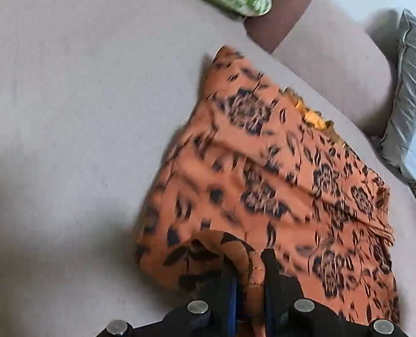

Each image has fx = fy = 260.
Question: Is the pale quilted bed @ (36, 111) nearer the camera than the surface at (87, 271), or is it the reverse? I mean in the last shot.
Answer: the surface at (87, 271)

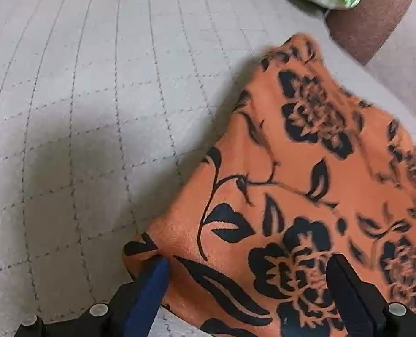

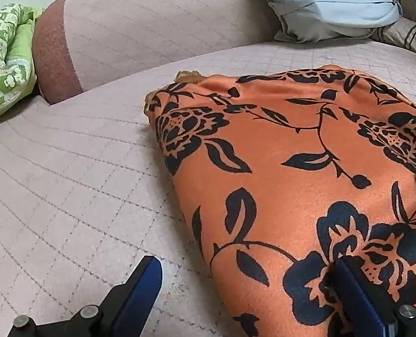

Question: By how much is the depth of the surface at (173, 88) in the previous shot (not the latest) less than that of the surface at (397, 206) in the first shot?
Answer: 14.4 inches

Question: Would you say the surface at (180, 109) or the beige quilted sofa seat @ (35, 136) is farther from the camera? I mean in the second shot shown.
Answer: the surface at (180, 109)

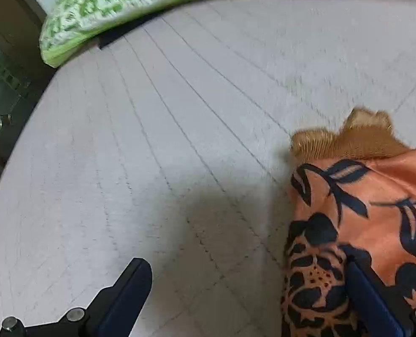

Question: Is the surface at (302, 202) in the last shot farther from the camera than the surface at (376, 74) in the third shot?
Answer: no

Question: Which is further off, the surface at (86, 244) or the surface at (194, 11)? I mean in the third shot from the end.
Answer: the surface at (194, 11)

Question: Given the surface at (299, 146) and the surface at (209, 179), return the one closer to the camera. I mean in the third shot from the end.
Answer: the surface at (209, 179)

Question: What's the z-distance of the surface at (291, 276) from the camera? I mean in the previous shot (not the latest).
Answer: 3.9 inches

